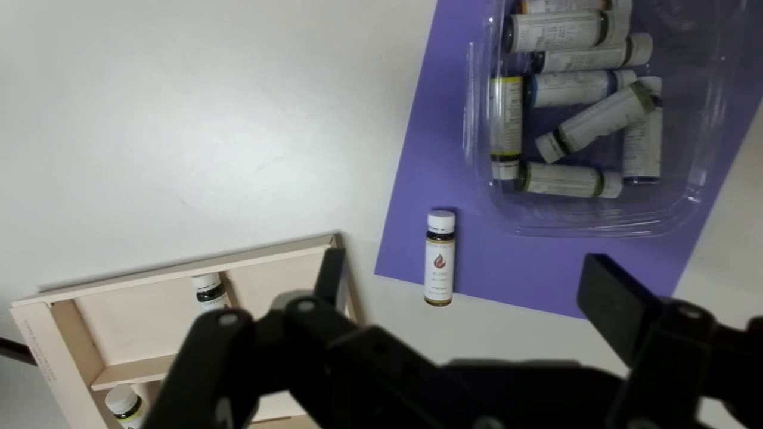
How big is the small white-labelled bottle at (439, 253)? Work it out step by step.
Actual size: about 8.0 cm
Edges: (437, 306), (442, 210)
Size in pixels = sqrt((442 - 437)^2 + (306 - 210)^2) = 96 px
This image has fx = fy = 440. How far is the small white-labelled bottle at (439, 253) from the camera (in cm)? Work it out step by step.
Depth = focal length * actual size / size in pixels = 440 * 8.0 / 96 = 36.7 cm
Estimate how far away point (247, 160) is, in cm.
35.9
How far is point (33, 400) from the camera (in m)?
0.43
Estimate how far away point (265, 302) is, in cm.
39.5
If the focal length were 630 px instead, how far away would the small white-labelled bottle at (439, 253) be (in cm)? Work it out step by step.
Depth = focal length * actual size / size in pixels = 630 * 8.0 / 96 = 52.5 cm
